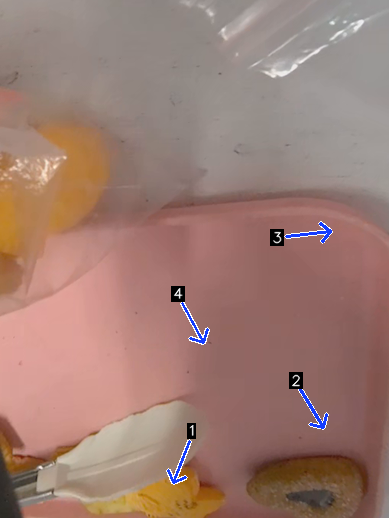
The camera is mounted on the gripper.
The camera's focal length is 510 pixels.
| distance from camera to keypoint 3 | 8.4 inches |
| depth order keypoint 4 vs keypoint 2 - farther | keypoint 2 |
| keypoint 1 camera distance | 12.3 inches |
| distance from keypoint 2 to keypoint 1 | 3.2 inches |
